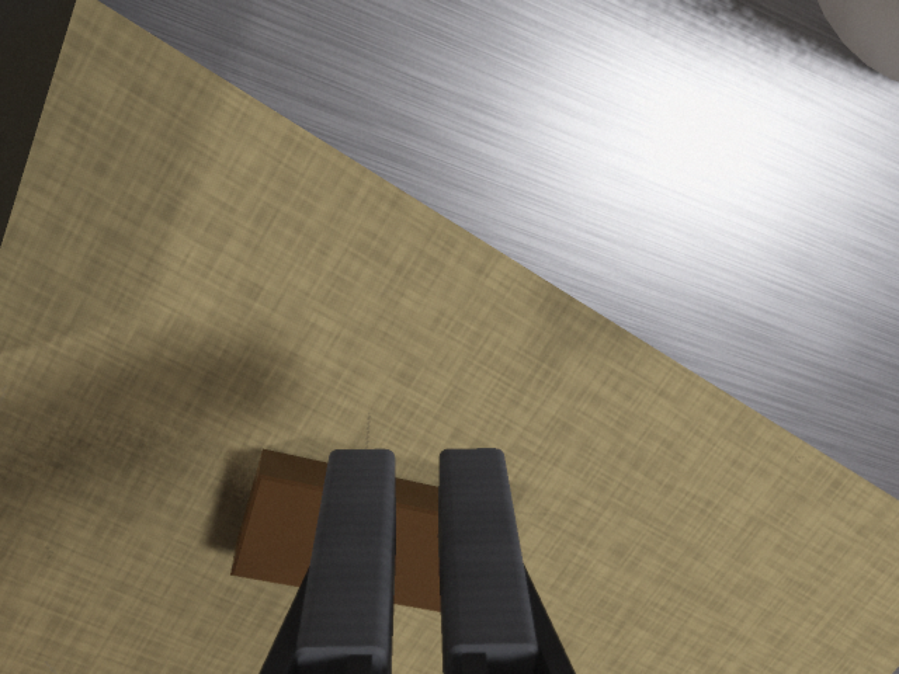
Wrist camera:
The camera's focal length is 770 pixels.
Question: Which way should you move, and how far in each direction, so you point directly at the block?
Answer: left by 1.1 in, down by 1.4 in

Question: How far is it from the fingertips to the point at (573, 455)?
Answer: 3.1 in

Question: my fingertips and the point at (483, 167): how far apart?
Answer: 3.1 in

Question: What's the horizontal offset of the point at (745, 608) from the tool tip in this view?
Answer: right by 3.6 in

